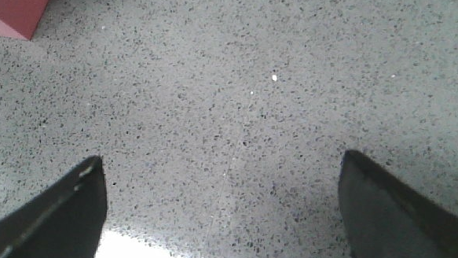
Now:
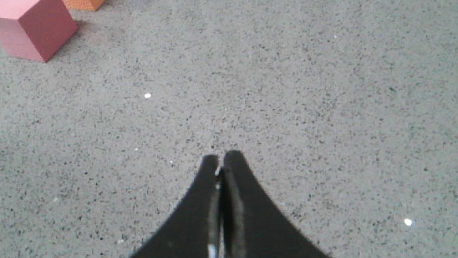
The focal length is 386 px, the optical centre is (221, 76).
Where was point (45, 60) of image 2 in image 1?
[29, 38]
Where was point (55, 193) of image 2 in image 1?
hidden
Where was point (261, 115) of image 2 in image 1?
[293, 97]
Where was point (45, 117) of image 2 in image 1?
[51, 115]
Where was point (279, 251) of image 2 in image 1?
on the gripper
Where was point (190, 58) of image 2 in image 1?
[198, 23]
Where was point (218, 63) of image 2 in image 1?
[232, 28]
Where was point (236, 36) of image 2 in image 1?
out of view
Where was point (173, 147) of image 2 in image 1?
[201, 145]
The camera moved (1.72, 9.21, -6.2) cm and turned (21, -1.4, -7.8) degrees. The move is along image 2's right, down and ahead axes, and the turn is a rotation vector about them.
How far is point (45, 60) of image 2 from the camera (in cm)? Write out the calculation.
Same point in image 1: (29, 38)
Lens distortion: small
Without the rotation = (29, 38) rotated by (-21, 1.4, 7.8) degrees = (34, 155)
Disparity in y = 155 − 60 = 95 px
Pixels from centre = 155 − 76 = 79 px
Depth = (focal length × move down − pixels from centre × move ahead) ÷ disparity = (386 × 9.21 − 79 × (-6.2)) ÷ 95 = (3555.06 − (-489.8)) ÷ 95 = 4044.86 ÷ 95 = 42.6 cm
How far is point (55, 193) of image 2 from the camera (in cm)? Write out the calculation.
Same point in image 1: hidden, so can't triangulate
Estimated depth ≈ 30.3 cm
